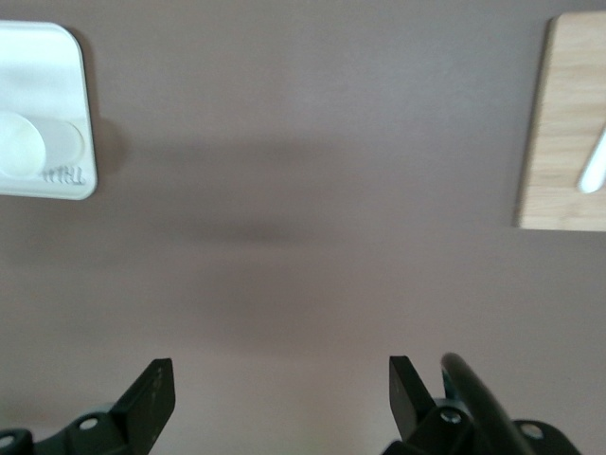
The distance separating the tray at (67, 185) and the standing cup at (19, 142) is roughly nine centimetres.
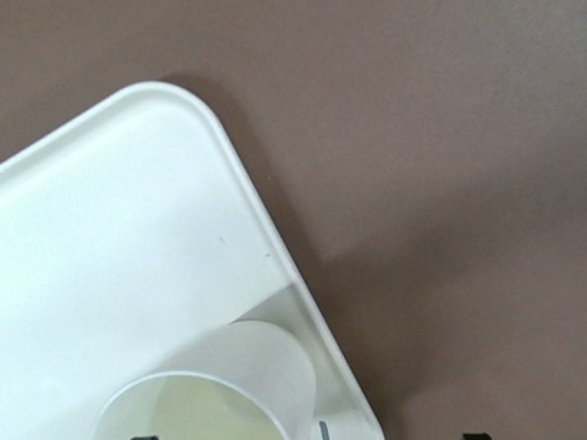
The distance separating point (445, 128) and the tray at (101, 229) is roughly seventeen centimetres.
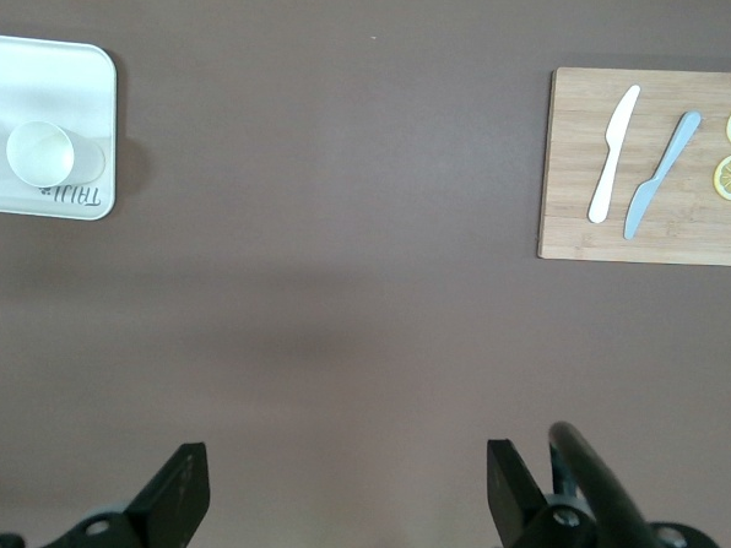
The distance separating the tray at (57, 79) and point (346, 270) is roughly forty-four centimetres.
